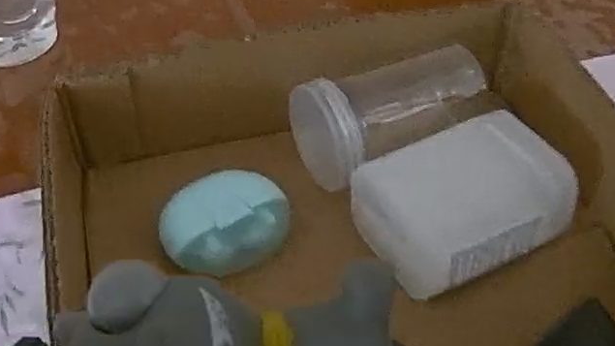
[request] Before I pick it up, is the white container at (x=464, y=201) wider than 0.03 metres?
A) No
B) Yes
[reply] B
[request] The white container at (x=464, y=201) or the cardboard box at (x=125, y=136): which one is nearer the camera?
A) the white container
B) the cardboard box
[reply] A
